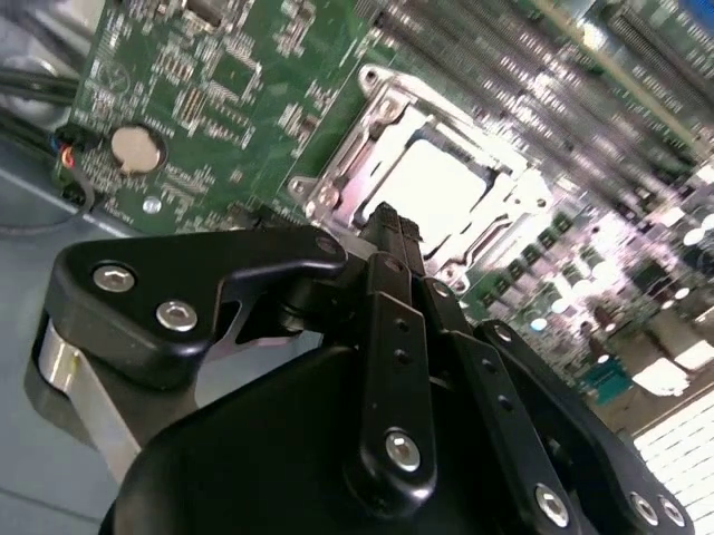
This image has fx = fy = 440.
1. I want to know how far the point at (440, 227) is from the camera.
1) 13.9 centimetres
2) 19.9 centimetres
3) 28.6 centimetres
2)
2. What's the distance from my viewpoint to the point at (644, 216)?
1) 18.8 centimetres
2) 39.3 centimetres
1)
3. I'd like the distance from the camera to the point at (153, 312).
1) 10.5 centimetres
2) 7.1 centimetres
2)
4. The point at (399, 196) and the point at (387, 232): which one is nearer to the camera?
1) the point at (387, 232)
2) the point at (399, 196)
1)
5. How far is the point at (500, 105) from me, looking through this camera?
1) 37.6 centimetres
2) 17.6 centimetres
2)
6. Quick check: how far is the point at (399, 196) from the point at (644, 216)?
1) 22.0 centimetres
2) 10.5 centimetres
2)
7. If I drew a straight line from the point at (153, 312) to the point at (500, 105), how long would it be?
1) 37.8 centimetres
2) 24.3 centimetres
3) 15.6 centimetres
3)
